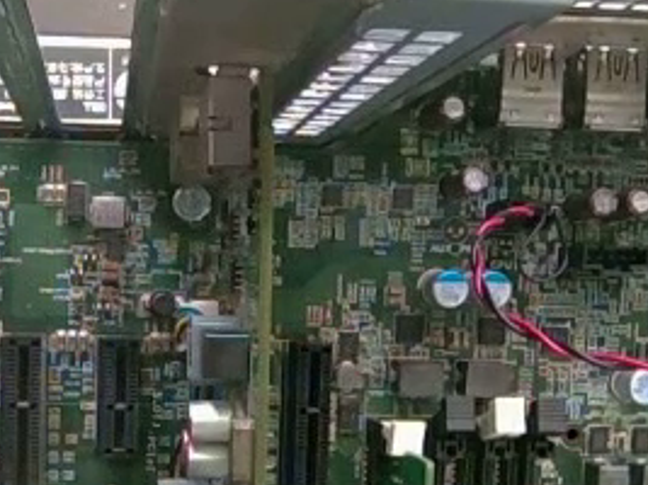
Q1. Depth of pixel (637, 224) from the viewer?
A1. Roughly 0.230 meters from the viewpoint.

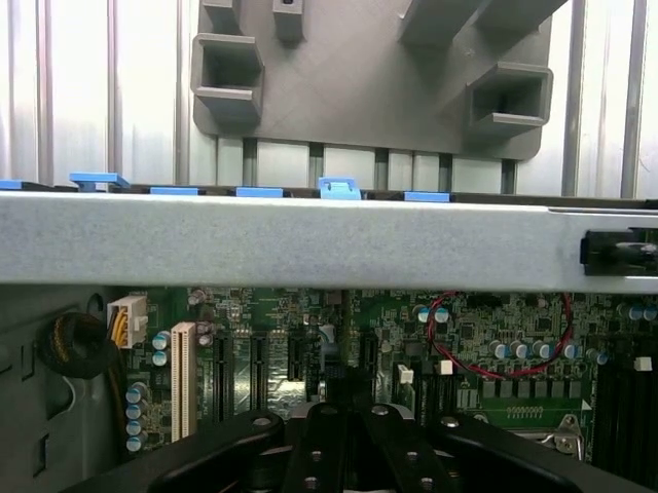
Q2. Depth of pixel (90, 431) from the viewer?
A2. Roughly 0.203 meters from the viewpoint.

